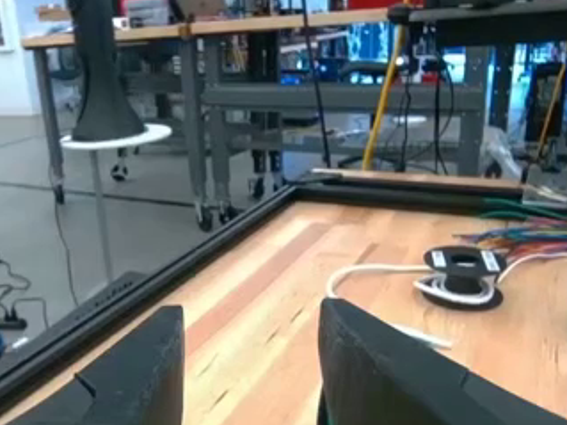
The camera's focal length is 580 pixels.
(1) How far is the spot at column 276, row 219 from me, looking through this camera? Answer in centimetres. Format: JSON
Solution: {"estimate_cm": 74.9}
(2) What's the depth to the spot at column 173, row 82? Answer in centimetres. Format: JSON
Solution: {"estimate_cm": 323.1}
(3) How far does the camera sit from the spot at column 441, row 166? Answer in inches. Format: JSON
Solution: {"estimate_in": 97.0}
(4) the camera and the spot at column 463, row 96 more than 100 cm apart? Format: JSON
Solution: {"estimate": true}
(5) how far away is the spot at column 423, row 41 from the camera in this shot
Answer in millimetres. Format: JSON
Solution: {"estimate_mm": 1137}
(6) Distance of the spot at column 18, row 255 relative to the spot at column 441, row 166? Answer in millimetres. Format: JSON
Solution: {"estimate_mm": 1940}
